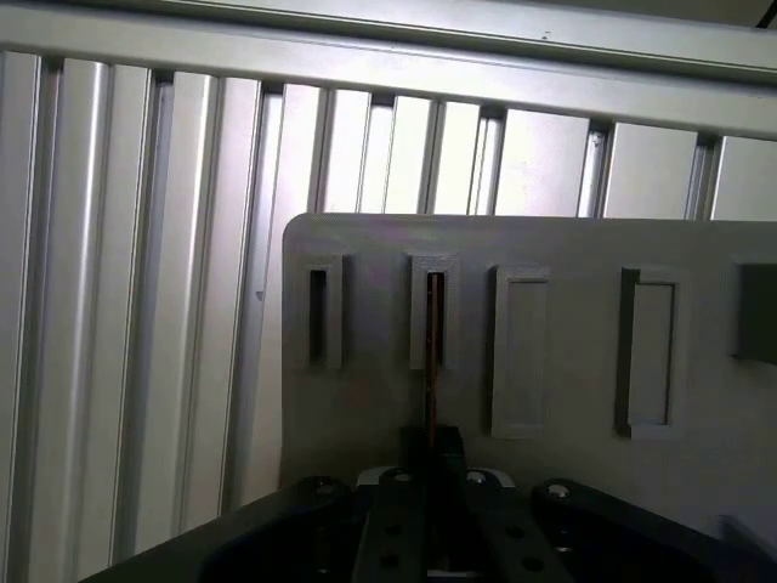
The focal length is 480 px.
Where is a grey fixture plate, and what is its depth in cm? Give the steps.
Position in the image: (538, 284)
Edges: (528, 486), (533, 219)
Apparent span = √((533 - 528)² + (486 - 219)²) = 267 px
Actual span ≈ 9.4 cm
Depth = focal length · actual span / apparent span = 480 · 9.4 / 267 = 16.9 cm
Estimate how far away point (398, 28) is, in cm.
16.8
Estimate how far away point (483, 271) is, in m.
0.164
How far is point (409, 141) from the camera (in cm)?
17.1
